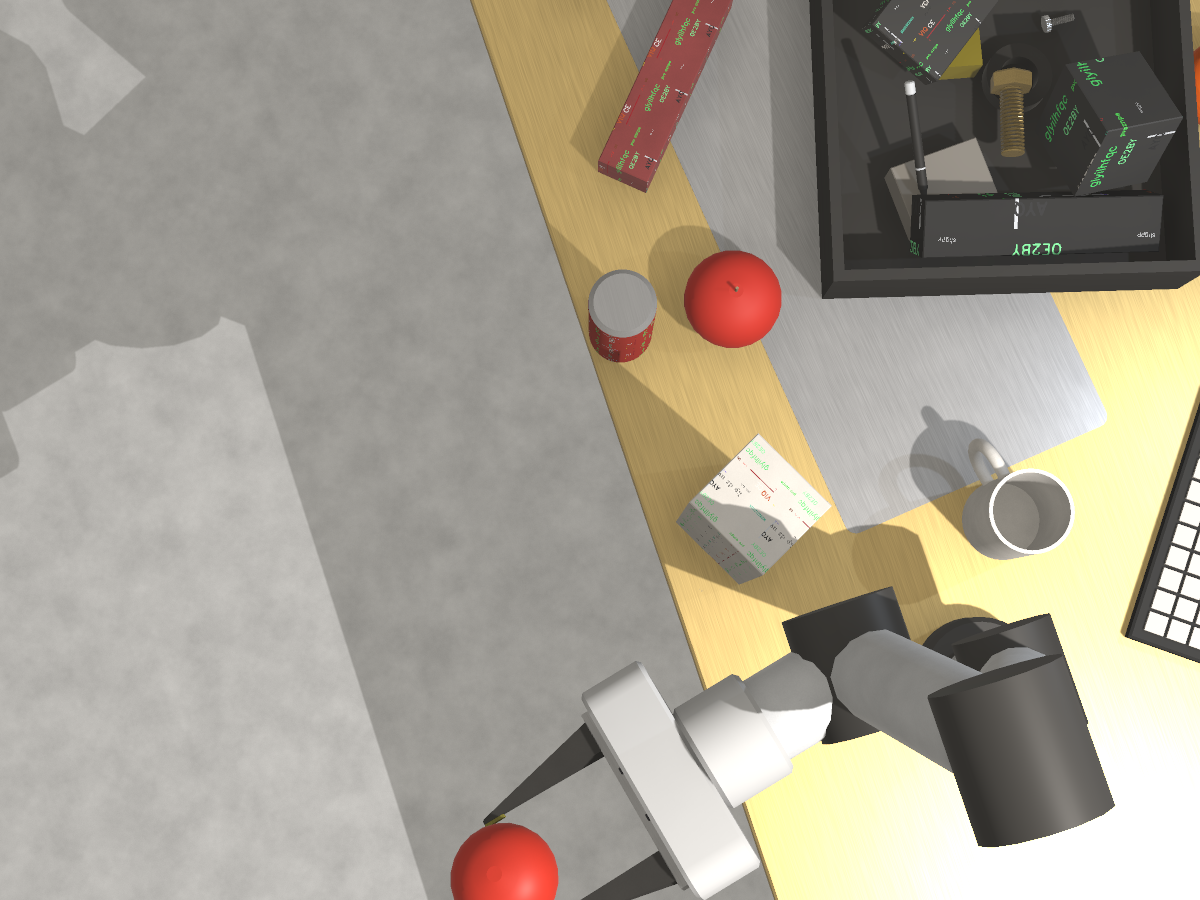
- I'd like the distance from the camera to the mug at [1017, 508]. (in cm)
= 149
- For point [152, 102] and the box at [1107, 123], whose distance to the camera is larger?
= point [152, 102]
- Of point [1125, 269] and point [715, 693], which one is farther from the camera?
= point [1125, 269]
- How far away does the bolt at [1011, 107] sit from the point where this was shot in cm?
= 148
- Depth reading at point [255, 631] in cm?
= 239
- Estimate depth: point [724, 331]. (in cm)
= 144
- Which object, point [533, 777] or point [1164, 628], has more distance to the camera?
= point [1164, 628]
